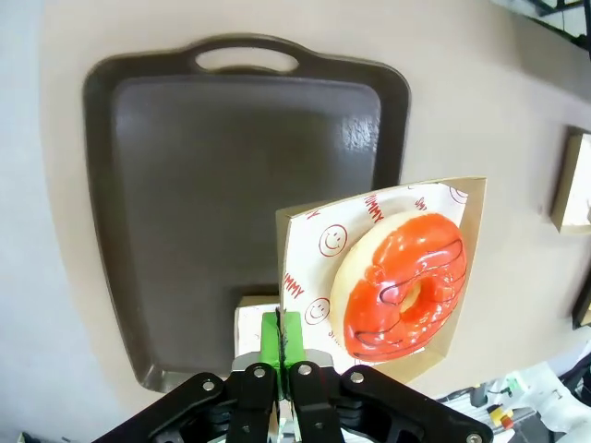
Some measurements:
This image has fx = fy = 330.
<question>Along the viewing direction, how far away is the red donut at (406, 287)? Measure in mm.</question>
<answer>roughly 151 mm</answer>
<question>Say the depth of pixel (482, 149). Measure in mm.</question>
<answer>roughly 326 mm</answer>
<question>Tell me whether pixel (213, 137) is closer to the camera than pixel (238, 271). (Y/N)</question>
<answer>Y</answer>
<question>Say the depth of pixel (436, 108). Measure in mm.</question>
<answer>roughly 302 mm</answer>
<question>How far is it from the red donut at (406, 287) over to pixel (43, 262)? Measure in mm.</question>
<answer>roughly 380 mm</answer>
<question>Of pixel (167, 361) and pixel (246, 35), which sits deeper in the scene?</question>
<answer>pixel (167, 361)</answer>
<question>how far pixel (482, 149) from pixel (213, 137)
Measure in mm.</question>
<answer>roughly 284 mm</answer>
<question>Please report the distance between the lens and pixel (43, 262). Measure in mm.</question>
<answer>roughly 310 mm</answer>
